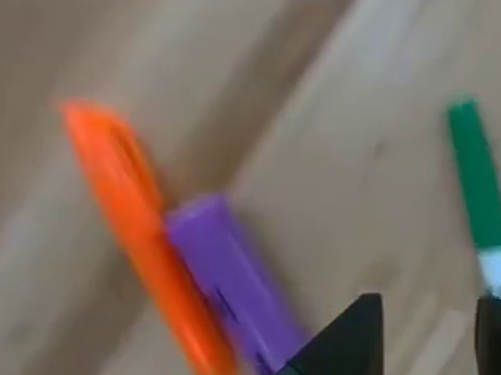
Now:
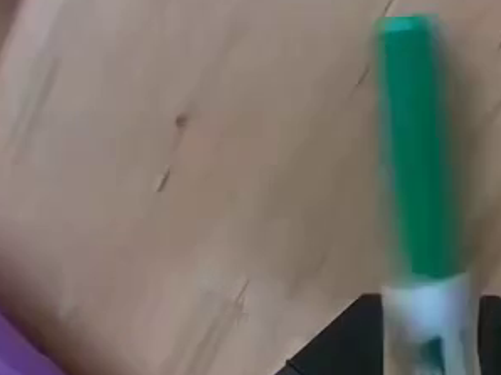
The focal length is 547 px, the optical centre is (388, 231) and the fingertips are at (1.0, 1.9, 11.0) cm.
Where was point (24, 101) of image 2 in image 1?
[291, 130]
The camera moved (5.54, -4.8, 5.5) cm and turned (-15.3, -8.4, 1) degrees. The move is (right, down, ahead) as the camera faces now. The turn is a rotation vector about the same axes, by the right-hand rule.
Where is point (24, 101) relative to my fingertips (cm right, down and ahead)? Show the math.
In image 1: (291, 130)
Lens distortion: small
Corrected for the turn = (291, 130) rotated by (15.3, 8.4, -1) degrees = (364, -29)
Parallax in x = 364 - 24 = 340 px
Pixels from centre = 364 - 388 = -24 px
Depth = (focal length * move right - pixels from centre * move ahead) / parallax = (547 * 5.54 - (-24) * 5.5) / 340 = (3030.38 - (-132)) / 340 = 3162.38 / 340 = 9.3 cm
Right of the camera = (x - centre x) * depth / focal length = (24 - 388) * 9.3 / 547 = -6.2 cm
Down from the camera = (y - centre y) * depth / focal length = (101 - 231) * 9.3 / 547 = -2.2 cm
From the fingertips = (right, down, depth) - fingertips = (-6.2, -2.2, 9.3) - (1.0, 1.9, 11.0) = (-7.2, -4.1, -1.7) cm
Between the fingers? no
